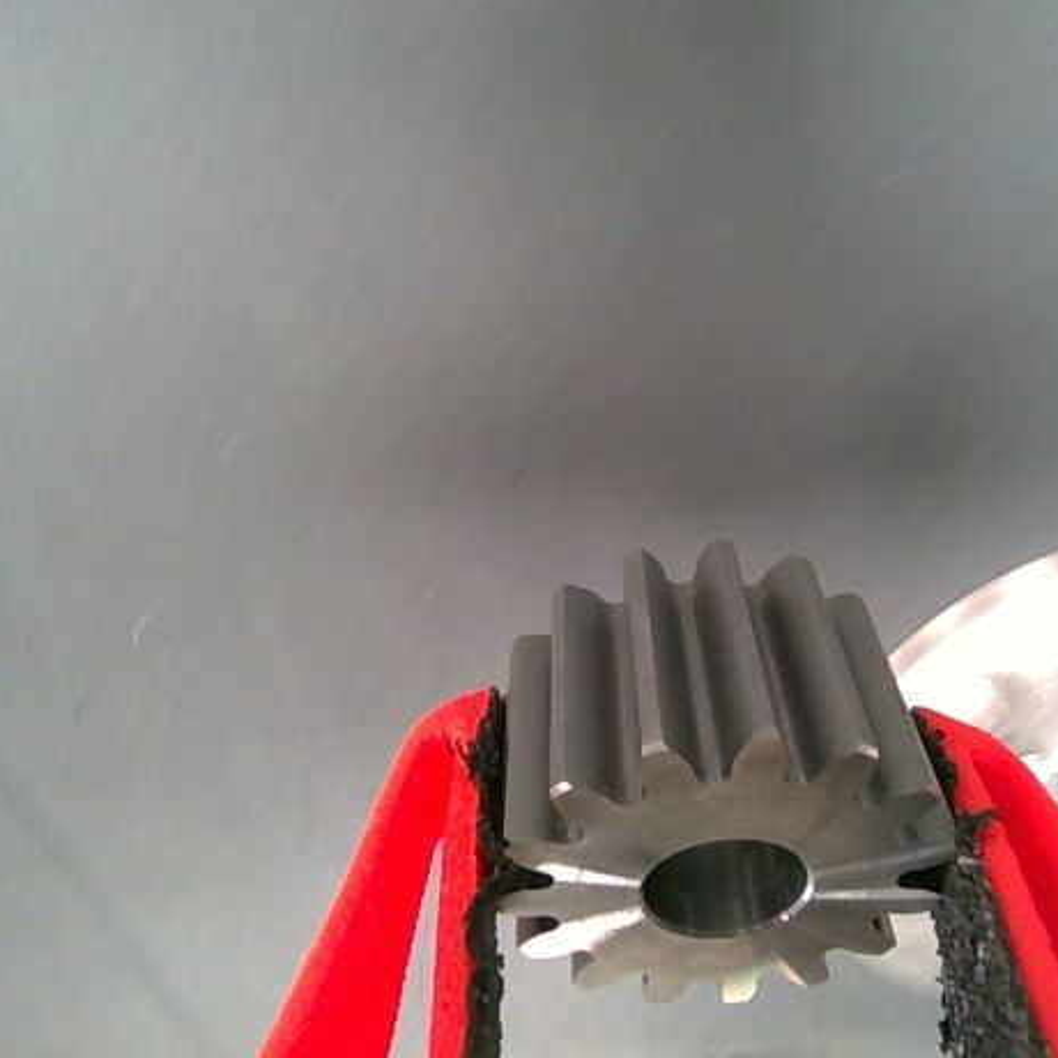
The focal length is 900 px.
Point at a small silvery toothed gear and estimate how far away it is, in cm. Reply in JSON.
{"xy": [725, 817], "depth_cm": 7.4}
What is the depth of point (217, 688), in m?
0.18
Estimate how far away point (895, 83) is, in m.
0.13
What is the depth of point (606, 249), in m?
0.14
